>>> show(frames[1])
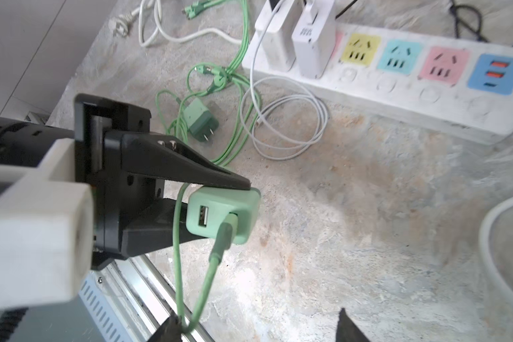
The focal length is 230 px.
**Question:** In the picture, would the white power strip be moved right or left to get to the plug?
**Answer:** left

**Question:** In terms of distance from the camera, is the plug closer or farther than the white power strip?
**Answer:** closer

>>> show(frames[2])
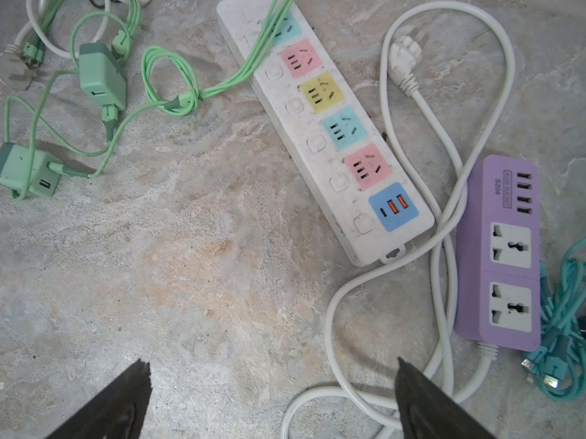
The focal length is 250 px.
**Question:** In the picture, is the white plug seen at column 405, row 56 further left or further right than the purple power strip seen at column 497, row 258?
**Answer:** left

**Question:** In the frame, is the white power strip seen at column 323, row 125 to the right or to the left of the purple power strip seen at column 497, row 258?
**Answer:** left

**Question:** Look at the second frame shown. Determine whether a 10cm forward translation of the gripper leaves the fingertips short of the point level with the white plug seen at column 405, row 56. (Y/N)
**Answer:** Y

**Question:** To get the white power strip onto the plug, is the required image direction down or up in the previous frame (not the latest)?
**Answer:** down

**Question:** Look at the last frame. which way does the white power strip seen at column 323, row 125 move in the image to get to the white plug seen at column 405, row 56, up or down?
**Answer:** up

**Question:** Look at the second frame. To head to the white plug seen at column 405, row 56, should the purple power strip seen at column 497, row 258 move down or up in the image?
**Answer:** up

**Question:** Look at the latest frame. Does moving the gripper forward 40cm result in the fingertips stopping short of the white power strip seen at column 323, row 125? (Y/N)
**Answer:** N

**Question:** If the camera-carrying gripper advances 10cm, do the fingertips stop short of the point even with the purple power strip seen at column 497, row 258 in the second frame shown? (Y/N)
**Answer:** Y

